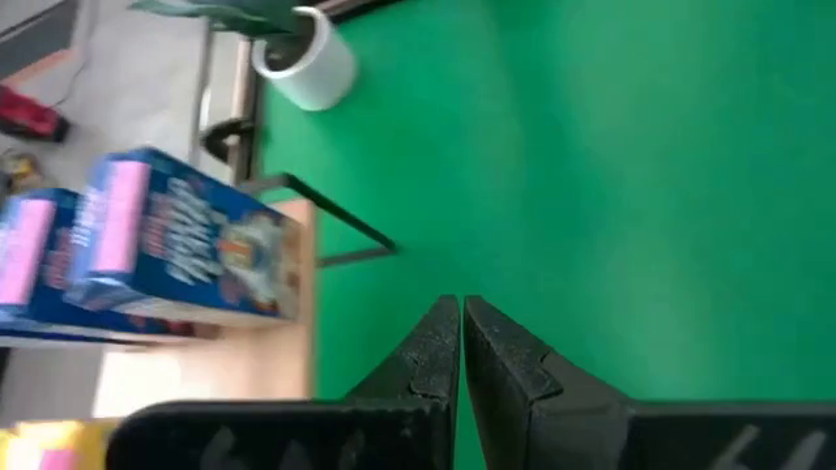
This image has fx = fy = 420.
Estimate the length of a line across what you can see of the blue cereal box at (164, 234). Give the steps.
True size: about 12.1 cm
Endpoints: (78, 223), (298, 252)
Size in pixels = sqrt((298 - 78)^2 + (252 - 223)^2) = 222 px
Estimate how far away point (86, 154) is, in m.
2.230
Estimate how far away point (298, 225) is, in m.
0.299
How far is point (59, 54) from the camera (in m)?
2.662
